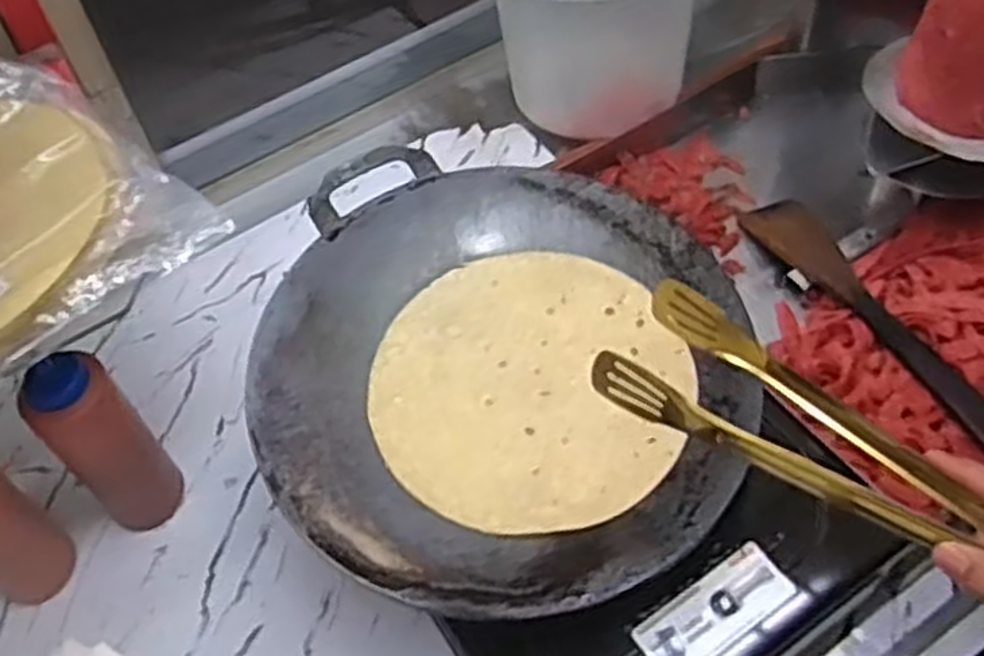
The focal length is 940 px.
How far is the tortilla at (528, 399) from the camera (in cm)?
61.7
